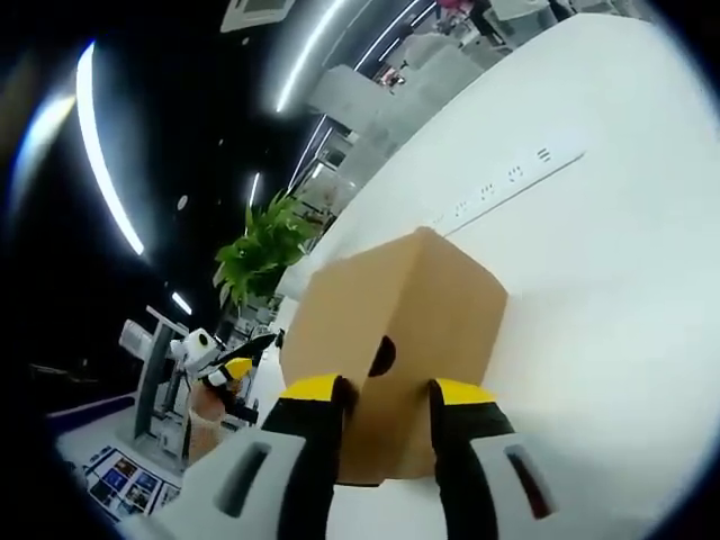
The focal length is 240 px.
**The spot at pixel [190, 250] or the spot at pixel [505, 241], which one's closer?**
spot at pixel [505, 241]

**The spot at pixel [456, 108] or the spot at pixel [519, 275], which one's closer?**
spot at pixel [519, 275]

**The spot at pixel [385, 196] or the spot at pixel [341, 234], which one's closer?**
spot at pixel [385, 196]

**How far back from the lens is the spot at pixel [503, 430] in m?**
0.062

